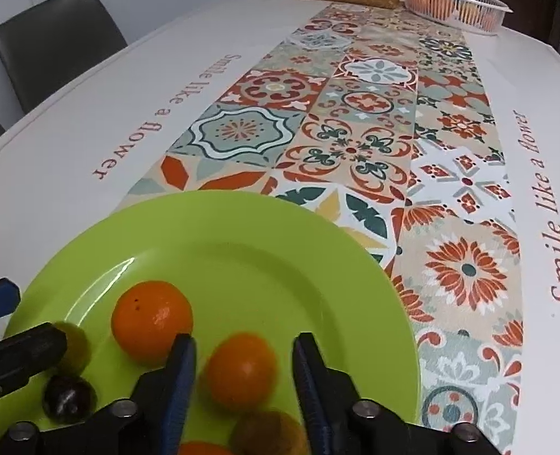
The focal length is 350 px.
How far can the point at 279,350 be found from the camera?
16.1cm

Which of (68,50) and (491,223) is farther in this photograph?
(68,50)

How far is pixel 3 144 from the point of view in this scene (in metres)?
0.340

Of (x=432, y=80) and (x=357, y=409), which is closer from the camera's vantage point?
(x=357, y=409)

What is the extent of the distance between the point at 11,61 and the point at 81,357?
0.889 meters

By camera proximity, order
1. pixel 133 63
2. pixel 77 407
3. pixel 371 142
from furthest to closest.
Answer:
pixel 133 63
pixel 371 142
pixel 77 407

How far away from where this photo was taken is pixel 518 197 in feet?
0.785

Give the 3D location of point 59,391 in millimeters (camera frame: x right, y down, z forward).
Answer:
(-100, 75, 124)

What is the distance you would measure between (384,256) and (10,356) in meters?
0.197

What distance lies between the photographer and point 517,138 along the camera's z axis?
29.8cm

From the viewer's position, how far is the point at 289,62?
0.409m

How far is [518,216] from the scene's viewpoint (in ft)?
0.739

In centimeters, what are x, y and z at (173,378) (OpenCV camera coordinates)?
(-2.9, 4.2, 8.8)

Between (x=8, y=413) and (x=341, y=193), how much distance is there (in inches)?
9.77

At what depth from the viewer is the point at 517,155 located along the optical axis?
278 millimetres

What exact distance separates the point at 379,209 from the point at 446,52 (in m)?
0.404

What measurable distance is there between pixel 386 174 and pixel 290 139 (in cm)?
8.6

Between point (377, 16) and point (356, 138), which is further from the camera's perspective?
point (377, 16)

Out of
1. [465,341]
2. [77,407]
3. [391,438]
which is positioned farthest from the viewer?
[465,341]

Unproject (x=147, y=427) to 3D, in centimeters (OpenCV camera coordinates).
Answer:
(-3.1, 4.8, 6.9)

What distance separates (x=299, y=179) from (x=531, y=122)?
31.3 centimetres

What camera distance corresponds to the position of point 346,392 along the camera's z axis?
0.085 metres

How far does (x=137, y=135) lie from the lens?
0.309 metres
